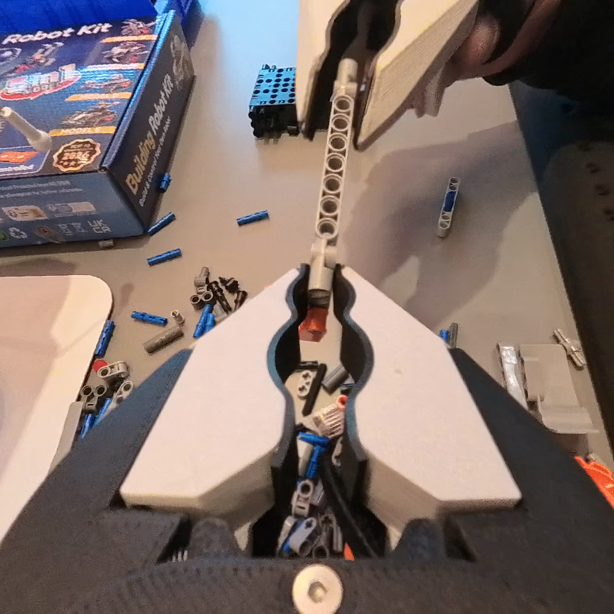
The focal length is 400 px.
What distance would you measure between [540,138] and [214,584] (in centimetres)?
34.5

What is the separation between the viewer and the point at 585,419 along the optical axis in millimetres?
189

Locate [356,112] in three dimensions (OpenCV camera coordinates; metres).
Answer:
(0.018, -0.070, 0.145)

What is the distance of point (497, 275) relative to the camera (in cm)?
25.0

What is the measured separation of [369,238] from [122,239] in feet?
0.605

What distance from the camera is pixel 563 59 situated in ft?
0.806

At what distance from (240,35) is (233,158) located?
217 millimetres

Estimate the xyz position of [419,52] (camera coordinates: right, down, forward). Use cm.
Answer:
(3.9, -8.8, 13.9)

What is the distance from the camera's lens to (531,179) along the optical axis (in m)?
0.291

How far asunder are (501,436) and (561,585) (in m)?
0.024

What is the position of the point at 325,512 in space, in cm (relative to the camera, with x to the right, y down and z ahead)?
(0.9, 9.6, 18.7)

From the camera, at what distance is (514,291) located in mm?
242

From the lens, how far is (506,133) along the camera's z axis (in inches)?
12.63

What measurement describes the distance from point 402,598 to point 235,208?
0.965 ft

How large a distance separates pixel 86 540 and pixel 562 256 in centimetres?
27.5

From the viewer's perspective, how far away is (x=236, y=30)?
0.470 meters

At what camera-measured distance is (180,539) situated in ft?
0.196

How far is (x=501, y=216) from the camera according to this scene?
27.5 centimetres
